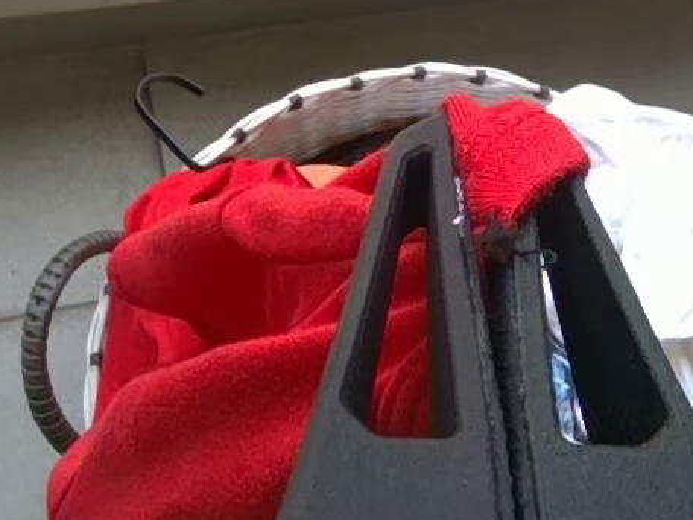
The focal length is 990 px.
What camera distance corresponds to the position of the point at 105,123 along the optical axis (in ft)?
3.08

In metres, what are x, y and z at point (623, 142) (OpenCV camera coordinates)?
(0.171, -0.073, 0.600)

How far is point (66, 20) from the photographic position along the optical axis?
2.914ft

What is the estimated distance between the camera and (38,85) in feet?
3.07

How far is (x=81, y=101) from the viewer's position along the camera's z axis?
94.0 centimetres

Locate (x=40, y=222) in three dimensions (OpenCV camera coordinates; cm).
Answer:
(-27.7, -3.4, 90.6)

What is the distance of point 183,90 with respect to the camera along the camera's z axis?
965 millimetres

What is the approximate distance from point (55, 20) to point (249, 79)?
0.19 m

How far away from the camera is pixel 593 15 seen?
1056mm

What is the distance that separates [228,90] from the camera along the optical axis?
3.181 feet

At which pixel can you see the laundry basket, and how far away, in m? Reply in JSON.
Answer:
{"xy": [338, 111], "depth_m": 0.619}

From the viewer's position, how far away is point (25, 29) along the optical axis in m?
0.89
